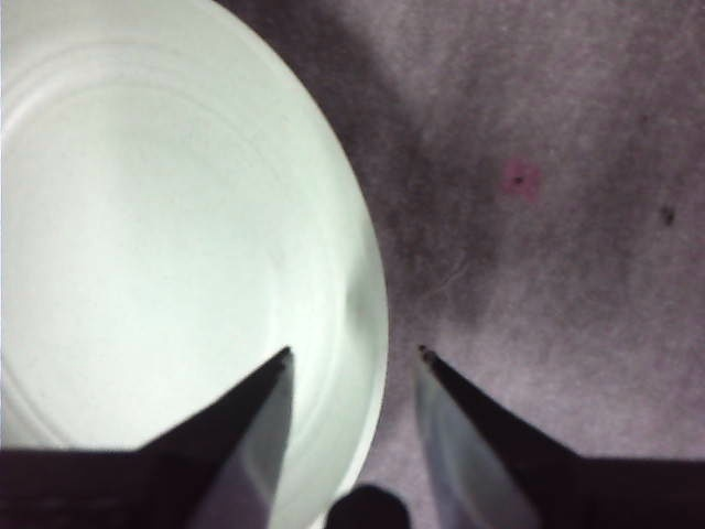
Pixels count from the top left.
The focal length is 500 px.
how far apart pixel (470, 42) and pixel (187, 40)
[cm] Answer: 8.8
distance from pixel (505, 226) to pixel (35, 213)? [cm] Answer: 17.7
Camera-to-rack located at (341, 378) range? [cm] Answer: rack not found
